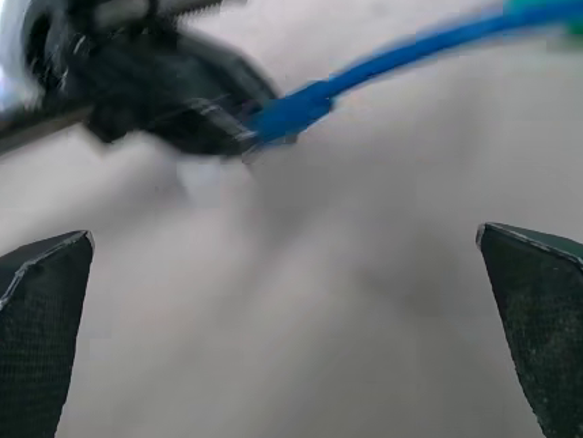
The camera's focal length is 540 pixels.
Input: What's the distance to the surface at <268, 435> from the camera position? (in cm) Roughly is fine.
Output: 16
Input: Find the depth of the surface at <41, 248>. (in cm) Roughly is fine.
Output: 8
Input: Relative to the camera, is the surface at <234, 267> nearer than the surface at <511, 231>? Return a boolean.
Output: False
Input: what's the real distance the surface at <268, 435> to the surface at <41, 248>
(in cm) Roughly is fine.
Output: 10
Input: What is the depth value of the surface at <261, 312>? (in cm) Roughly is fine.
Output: 19
